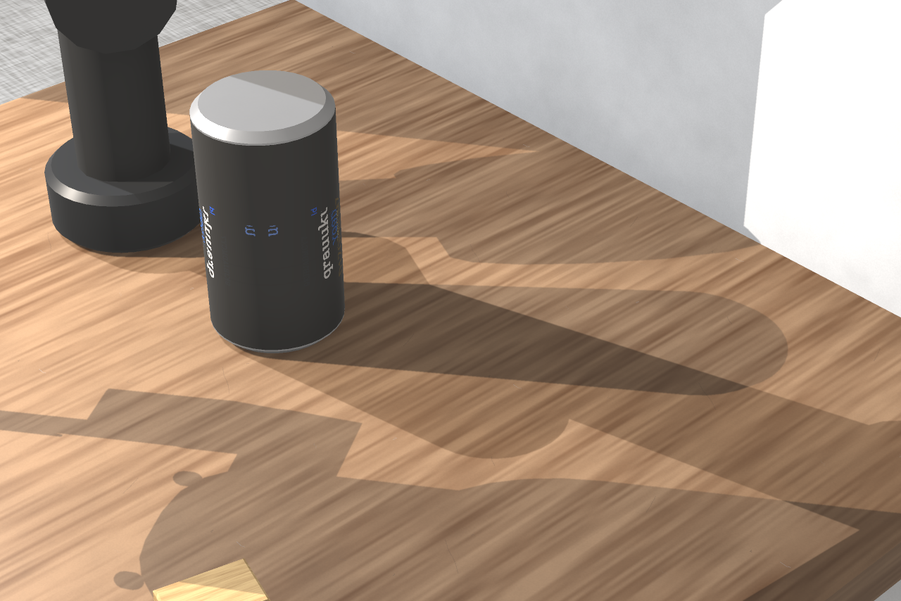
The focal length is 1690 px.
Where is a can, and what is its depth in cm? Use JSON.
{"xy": [269, 209], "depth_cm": 76.2}
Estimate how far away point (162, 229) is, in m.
0.880
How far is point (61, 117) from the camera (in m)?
1.005
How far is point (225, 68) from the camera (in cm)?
105.5
